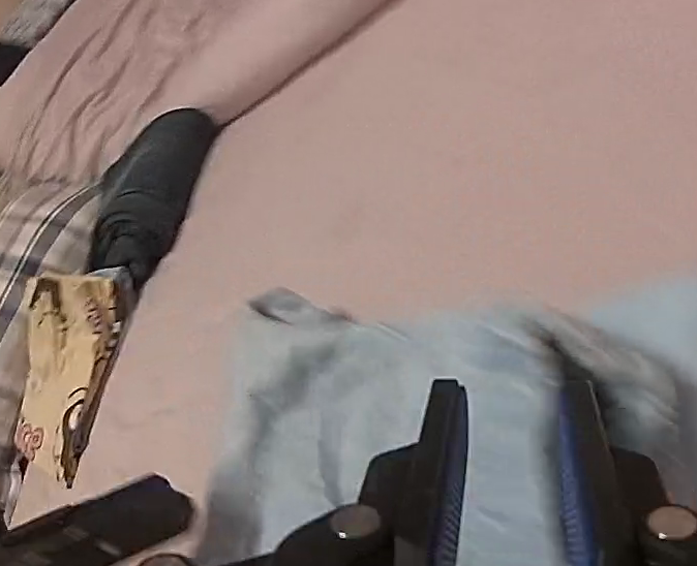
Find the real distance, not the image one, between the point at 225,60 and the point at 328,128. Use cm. 28.7 centimetres.
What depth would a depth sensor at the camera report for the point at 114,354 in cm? 71.1 centimetres.
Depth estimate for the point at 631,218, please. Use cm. 24.7 centimetres.
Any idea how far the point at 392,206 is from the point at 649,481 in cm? 32.6 centimetres.
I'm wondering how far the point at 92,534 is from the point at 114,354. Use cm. 52.6 centimetres.
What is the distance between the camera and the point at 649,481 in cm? 8.3 centimetres.
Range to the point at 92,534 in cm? 21.6 centimetres.
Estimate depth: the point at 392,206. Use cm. 39.8 centimetres.
